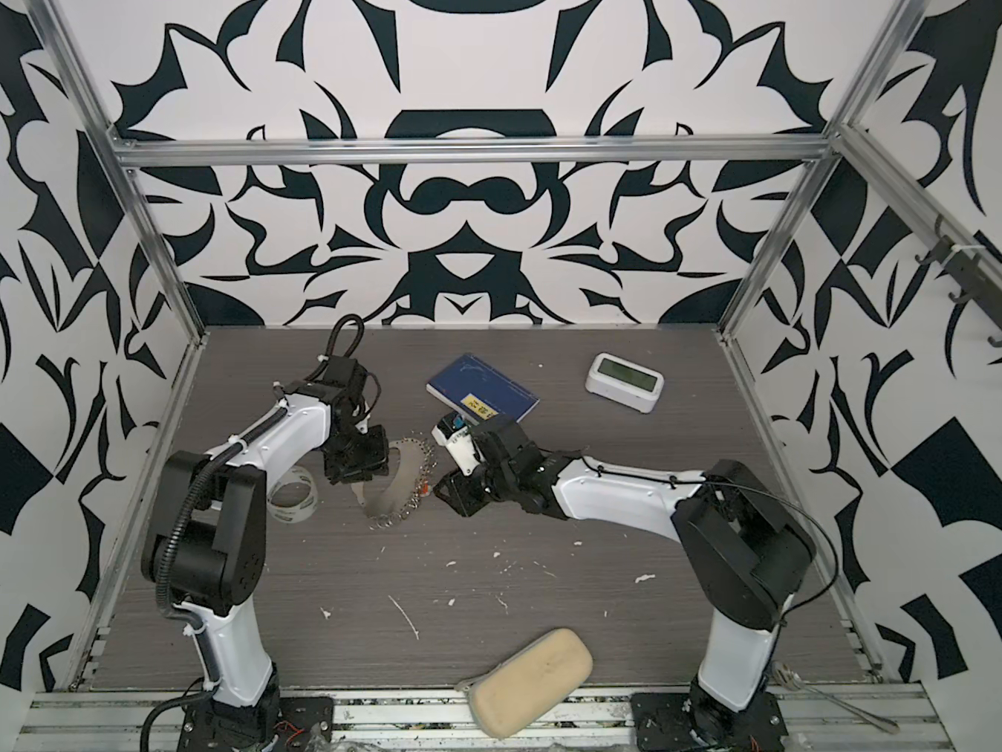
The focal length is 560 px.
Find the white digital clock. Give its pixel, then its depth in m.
(639, 387), 1.072 m
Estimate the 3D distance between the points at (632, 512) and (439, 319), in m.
0.76
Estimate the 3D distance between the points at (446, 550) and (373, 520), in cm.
13.0
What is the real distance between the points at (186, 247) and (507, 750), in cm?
102.1
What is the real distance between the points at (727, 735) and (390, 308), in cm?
92.9
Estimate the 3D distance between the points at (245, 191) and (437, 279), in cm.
40.3
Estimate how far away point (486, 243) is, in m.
1.11
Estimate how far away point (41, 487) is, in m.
0.80
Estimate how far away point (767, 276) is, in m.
1.13
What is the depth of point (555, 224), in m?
1.08
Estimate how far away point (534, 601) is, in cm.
86.4
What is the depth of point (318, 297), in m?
1.21
